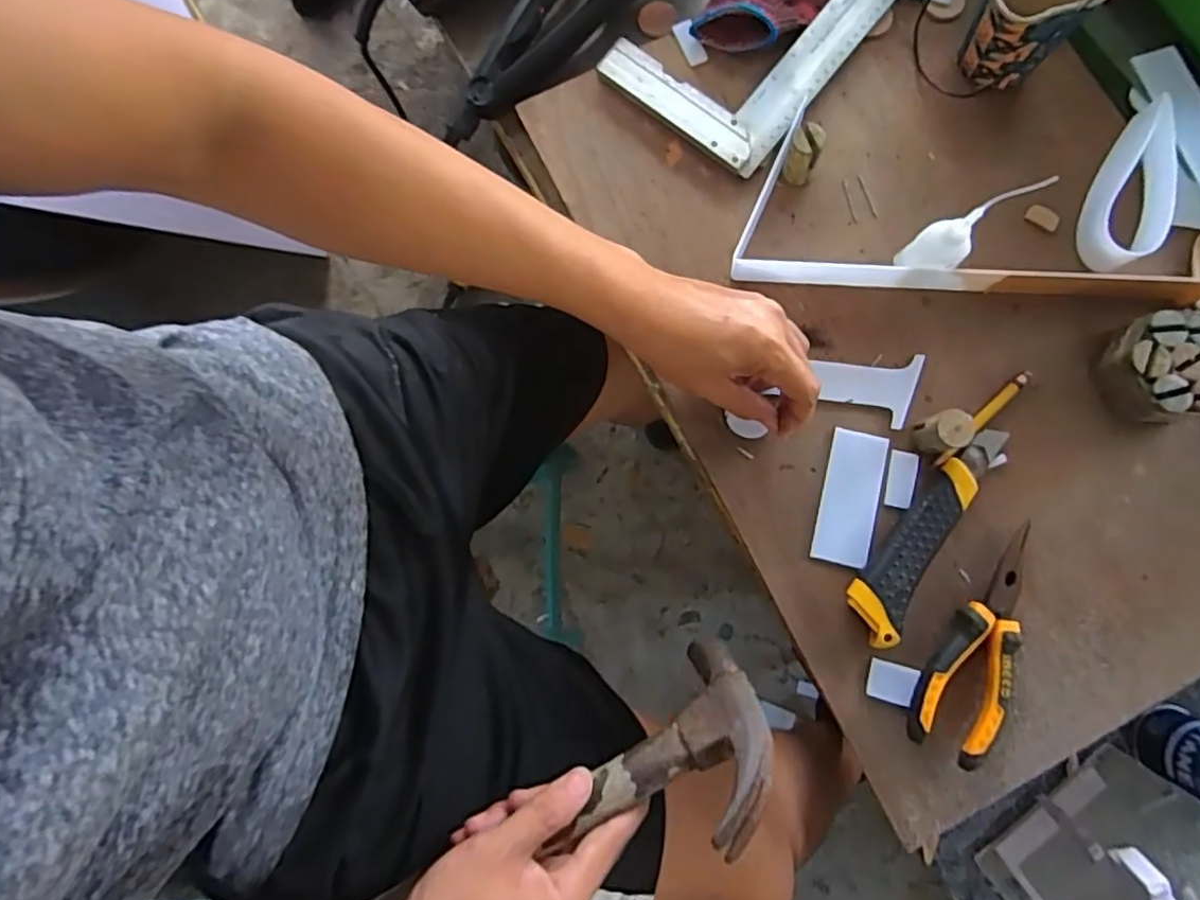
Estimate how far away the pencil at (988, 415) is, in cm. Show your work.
Edge pixels: (1026, 373), (936, 465)
Physical size parallel to the image plane: about 9.3 cm
Apparent size = sqrt((1026 - 936)^2 + (465 - 373)^2) = 129 px
Focal length: about 680 px
Distance = focal length * physical size / apparent size = 680 * 9.3 / 129 = 49.0 cm
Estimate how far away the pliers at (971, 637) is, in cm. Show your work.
Edge pixels: (1029, 526), (966, 769)
Physical size parallel to the image plane: about 16.6 cm
Apparent size = sqrt((1029 - 966)^2 + (769 - 526)^2) = 251 px
Distance = focal length * physical size / apparent size = 680 * 16.6 / 251 = 45.0 cm
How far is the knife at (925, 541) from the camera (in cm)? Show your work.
Edge pixels: (995, 430), (871, 646)
Physical size parallel to the image plane: about 17.1 cm
Apparent size = sqrt((995 - 871)^2 + (646 - 430)^2) = 249 px
Distance = focal length * physical size / apparent size = 680 * 17.1 / 249 = 46.7 cm
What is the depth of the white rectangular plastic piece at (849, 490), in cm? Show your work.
Edge pixels: (863, 433), (837, 566)
Physical size parallel to the image plane: about 9.7 cm
Apparent size = sqrt((863 - 837)^2 + (566 - 433)^2) = 136 px
Distance = focal length * physical size / apparent size = 680 * 9.7 / 136 = 48.5 cm
